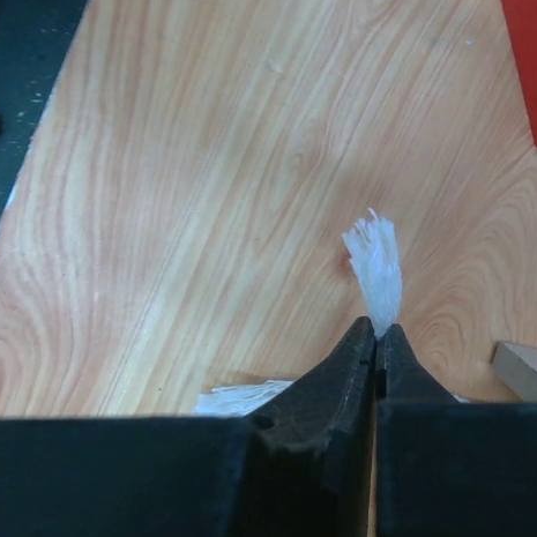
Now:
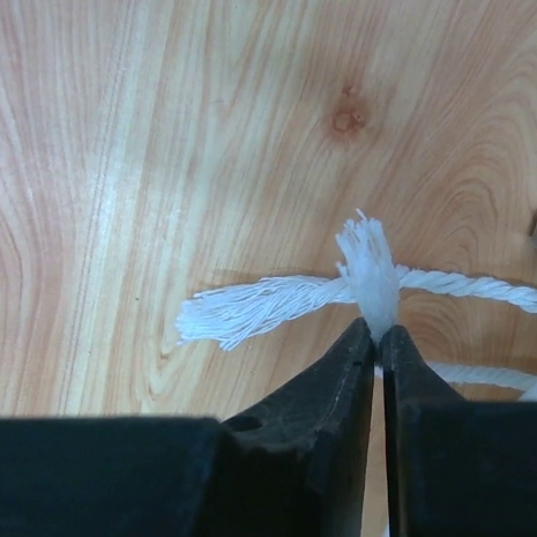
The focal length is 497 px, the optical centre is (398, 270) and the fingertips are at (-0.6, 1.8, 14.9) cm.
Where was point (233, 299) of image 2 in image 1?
[242, 396]
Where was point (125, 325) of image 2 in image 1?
[144, 411]
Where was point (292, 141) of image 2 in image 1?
[308, 274]
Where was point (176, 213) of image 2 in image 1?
[207, 320]
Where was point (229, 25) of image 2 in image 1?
[274, 187]
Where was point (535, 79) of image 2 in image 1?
[497, 242]
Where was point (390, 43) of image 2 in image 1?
[391, 209]
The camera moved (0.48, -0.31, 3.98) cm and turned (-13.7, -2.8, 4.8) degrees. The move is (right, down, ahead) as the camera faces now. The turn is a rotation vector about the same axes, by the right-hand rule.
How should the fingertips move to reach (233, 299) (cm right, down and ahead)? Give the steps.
In image 1: (242, 396)
Lens distortion: small
Corrected for the turn = (242, 396) rotated by (13.7, 2.8, -4.8) degrees = (279, 285)
Shift in x = 279 - 233 = 46 px
Pixels from centre = 279 - 398 = -119 px
Depth = (focal length · move right - pixels from centre · move ahead) / shift = (497 · 0.48 - (-119) · 3.98) / 46 = (238.56 - (-473.62)) / 46 = 712.18 / 46 = 15.5 cm
Right of the camera = (x - centre x) · depth / focal length = (233 - 398) · 15.5 / 497 = -5.1 cm
Down from the camera = (y - centre y) · depth / focal length = (299 - 270) · 15.5 / 497 = 0.9 cm
From the fingertips = (right, down, depth) - fingertips = (-5.1, 0.9, 15.5) - (-0.6, 1.8, 14.9) = (-4.5, -0.9, 0.6) cm
Between the fingers? maybe
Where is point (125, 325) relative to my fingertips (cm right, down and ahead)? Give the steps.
In image 1: (144, 411)
Lens distortion: small
Corrected for the turn = (144, 411) rotated by (13.7, 2.8, -4.8) degrees = (191, 305)
Shift in x = 191 - 125 = 66 px
Pixels from centre = 191 - 398 = -207 px
Depth = (focal length · move right - pixels from centre · move ahead) / shift = (497 · 0.48 - (-207) · 3.98) / 66 = (238.56 - (-823.86)) / 66 = 1062.42 / 66 = 16.1 cm
Right of the camera = (x - centre x) · depth / focal length = (125 - 398) · 16.1 / 497 = -8.8 cm
Down from the camera = (y - centre y) · depth / focal length = (325 - 270) · 16.1 / 497 = 1.8 cm
From the fingertips = (right, down, depth) - fingertips = (-8.8, 1.8, 16.1) - (-0.6, 1.8, 14.9) = (-8.2, 0.0, 1.2) cm
Between the fingers? no
